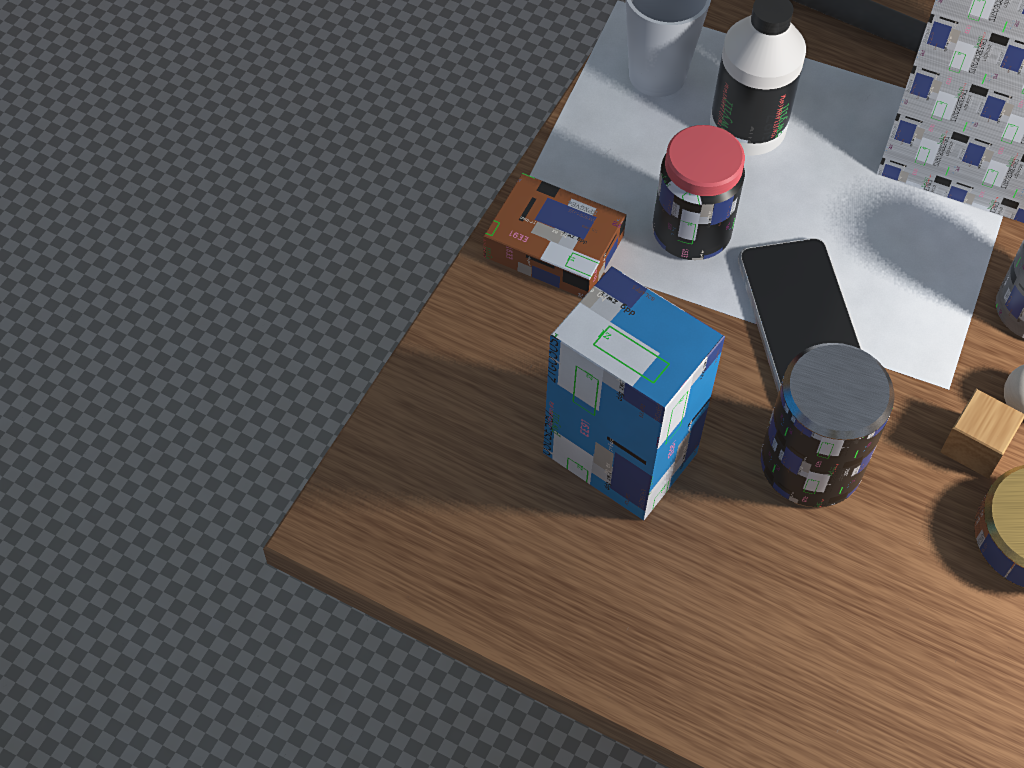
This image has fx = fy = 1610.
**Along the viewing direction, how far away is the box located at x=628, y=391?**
About 3.3 feet.

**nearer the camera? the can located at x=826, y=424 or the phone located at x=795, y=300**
The can.

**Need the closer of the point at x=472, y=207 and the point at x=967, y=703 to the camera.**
The point at x=967, y=703.

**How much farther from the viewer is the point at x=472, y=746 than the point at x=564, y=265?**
About 1.8 feet.

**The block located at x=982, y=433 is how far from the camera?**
About 3.7 feet.

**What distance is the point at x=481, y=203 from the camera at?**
About 6.9 feet.

